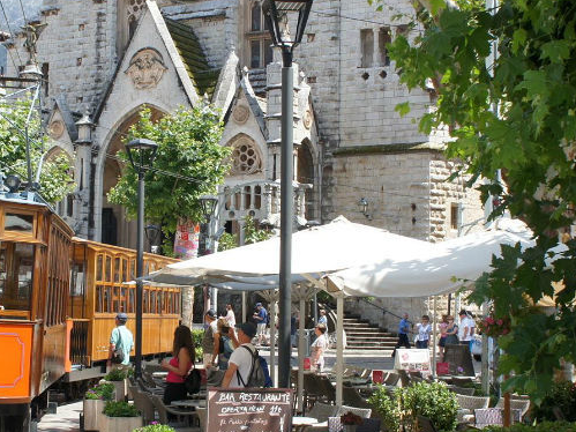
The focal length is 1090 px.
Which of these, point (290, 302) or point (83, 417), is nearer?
point (290, 302)

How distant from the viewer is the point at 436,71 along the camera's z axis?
20.7 feet

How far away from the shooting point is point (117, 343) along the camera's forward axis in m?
19.4

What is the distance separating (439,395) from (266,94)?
82.8 ft

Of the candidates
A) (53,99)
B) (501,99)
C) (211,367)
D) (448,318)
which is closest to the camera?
(501,99)

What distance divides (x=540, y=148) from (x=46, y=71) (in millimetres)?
35351

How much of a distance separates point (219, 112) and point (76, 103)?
23.7ft

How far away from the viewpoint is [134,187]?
29.2 m

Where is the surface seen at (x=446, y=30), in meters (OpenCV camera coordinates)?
(0.83, -0.98, 5.84)

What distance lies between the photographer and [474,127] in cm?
663

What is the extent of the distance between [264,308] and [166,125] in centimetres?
645

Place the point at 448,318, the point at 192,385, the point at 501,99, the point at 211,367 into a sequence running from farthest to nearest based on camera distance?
the point at 448,318, the point at 211,367, the point at 192,385, the point at 501,99

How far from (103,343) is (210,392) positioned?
13.6 metres

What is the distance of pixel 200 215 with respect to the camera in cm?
3038

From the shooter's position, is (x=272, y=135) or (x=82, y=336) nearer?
(x=82, y=336)

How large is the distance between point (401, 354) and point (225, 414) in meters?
11.6

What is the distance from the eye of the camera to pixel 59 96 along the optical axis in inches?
1524

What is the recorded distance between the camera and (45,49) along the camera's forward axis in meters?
39.2

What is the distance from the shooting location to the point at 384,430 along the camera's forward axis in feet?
36.3

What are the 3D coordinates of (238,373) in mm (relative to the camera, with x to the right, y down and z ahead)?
(-525, 1655, 11364)

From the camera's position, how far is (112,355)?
2197cm

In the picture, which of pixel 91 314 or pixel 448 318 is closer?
pixel 91 314

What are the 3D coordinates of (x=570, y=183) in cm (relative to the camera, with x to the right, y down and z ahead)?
(159, -18, 627)
